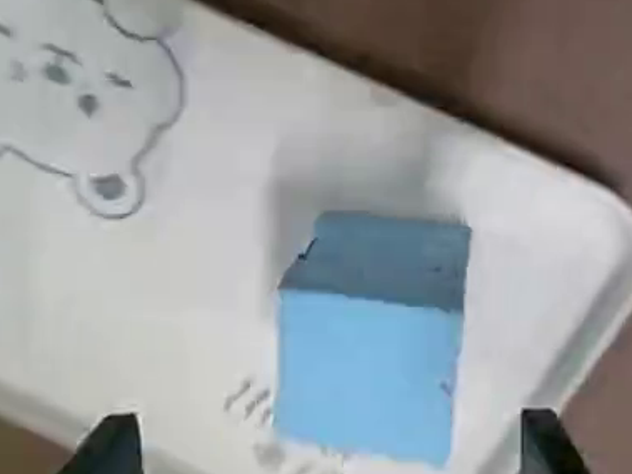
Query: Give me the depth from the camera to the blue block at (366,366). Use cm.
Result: Around 21.4 cm.
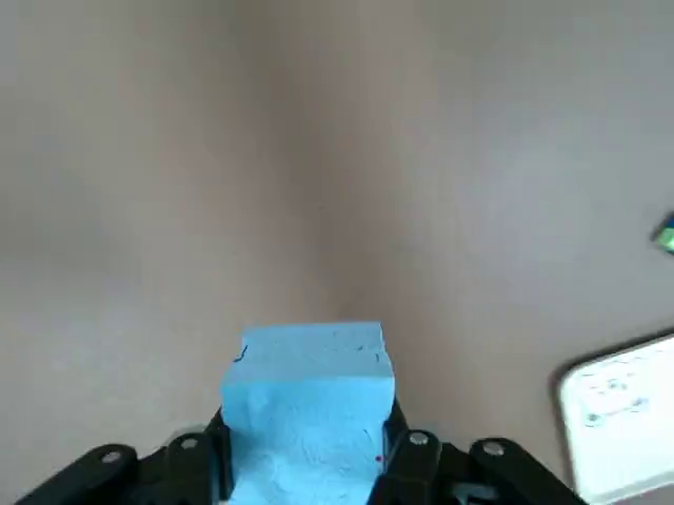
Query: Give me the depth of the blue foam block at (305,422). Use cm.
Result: Around 12.4 cm.
